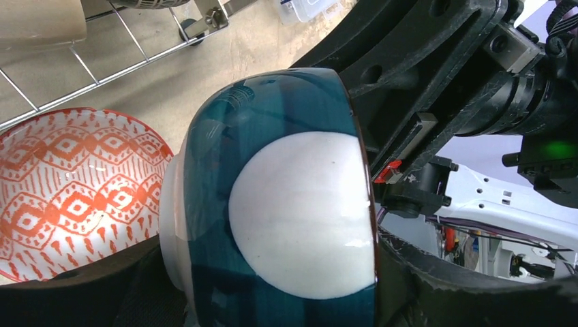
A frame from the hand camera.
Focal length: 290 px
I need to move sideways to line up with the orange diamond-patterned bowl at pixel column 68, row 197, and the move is 161 mm left.
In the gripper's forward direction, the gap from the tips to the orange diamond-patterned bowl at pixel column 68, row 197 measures 48 mm.
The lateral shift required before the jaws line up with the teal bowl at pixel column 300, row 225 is 9 mm right.
